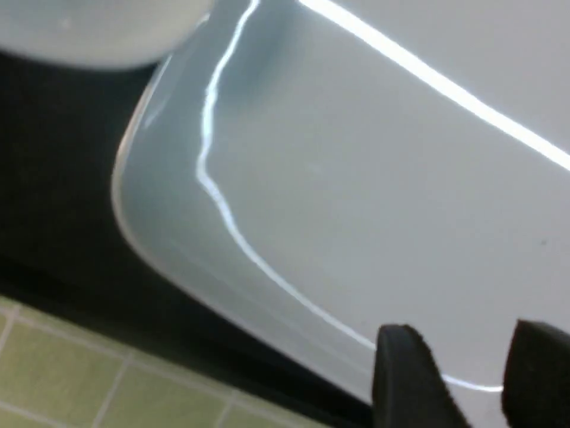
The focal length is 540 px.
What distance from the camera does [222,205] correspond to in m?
0.212

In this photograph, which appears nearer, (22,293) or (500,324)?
(22,293)

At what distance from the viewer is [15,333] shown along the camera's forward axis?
0.691ft

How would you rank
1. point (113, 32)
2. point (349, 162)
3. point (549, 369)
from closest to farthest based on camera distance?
point (549, 369), point (113, 32), point (349, 162)

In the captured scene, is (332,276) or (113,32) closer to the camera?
(113,32)

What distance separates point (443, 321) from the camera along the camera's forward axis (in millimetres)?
238

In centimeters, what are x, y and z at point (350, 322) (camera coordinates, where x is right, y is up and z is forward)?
(2.8, -4.6, 23.1)

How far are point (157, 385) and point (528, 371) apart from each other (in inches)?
6.18

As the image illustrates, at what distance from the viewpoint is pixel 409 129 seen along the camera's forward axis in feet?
0.719

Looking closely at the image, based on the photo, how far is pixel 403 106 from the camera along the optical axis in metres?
0.217

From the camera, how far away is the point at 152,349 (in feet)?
0.719

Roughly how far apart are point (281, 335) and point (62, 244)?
0.095 meters

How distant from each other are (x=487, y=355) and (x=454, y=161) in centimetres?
9.0

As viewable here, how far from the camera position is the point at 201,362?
22.4 cm

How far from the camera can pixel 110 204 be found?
0.205 meters

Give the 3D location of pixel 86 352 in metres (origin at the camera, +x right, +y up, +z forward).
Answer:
(-0.081, -0.057, 0.217)

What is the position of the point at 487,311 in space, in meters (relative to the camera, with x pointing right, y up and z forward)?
(0.089, -0.043, 0.241)

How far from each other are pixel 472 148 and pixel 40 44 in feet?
0.546

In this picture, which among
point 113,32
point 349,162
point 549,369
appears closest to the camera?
point 549,369

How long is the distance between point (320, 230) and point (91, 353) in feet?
0.350

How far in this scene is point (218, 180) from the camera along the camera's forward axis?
210mm

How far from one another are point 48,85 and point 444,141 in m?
0.154

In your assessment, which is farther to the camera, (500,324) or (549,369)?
(500,324)
